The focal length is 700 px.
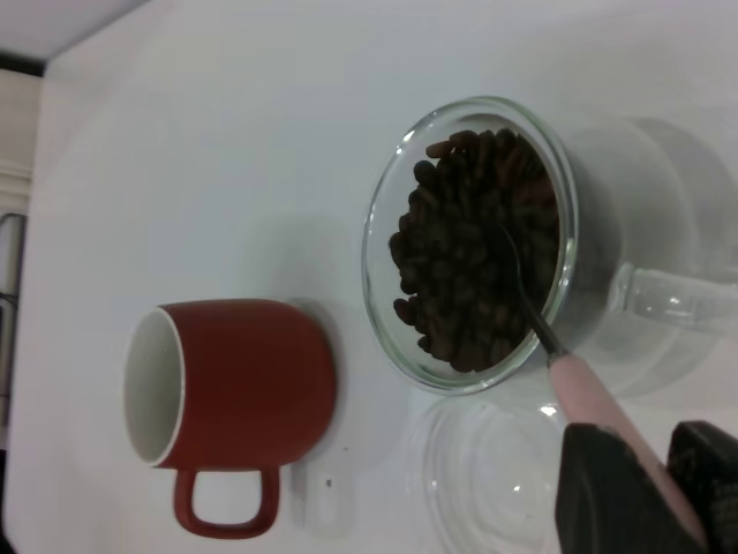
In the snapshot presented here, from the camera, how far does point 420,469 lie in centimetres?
32.6

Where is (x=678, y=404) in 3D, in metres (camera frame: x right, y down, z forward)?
(0.105, 0.040, 0.236)

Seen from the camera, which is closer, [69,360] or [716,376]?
[716,376]

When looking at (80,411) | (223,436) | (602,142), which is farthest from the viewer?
(80,411)

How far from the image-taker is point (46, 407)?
0.789 metres

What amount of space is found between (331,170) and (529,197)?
20.4 centimetres

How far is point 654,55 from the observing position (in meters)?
0.252

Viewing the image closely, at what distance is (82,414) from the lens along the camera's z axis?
69.3cm

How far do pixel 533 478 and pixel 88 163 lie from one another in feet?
1.991

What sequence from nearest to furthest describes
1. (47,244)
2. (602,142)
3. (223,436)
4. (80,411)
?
(602,142), (223,436), (80,411), (47,244)

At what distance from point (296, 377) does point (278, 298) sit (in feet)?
0.273

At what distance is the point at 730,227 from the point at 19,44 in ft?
2.761

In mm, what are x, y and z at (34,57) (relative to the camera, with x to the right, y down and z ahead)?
(-406, -281, 875)

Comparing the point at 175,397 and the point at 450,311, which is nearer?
the point at 450,311

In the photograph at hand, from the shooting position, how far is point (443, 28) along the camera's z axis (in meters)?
0.336

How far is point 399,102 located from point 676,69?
0.144m

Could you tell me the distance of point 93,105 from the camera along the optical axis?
73.0cm

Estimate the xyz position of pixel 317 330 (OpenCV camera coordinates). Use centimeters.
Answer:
(-2.5, 2.5, 38.3)

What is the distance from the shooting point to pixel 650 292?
24.2 centimetres

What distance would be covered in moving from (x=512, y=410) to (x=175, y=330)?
15.8 cm

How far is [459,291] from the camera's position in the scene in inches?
8.86

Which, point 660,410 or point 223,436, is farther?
point 223,436

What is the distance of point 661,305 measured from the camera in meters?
0.242
